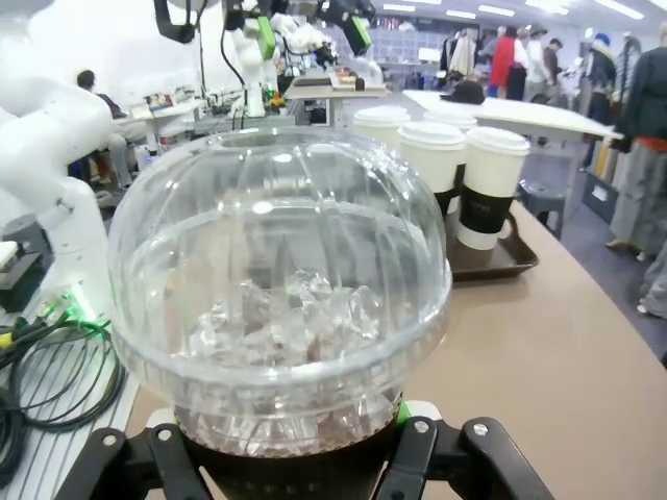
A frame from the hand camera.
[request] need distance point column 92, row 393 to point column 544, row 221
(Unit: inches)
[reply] 97.3in
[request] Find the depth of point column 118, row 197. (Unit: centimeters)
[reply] 298.3cm
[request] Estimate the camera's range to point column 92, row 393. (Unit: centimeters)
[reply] 47.6cm
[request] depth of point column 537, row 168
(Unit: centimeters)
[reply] 351.5cm
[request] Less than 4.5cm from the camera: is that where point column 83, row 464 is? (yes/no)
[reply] no
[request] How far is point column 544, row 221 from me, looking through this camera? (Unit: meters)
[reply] 2.177m
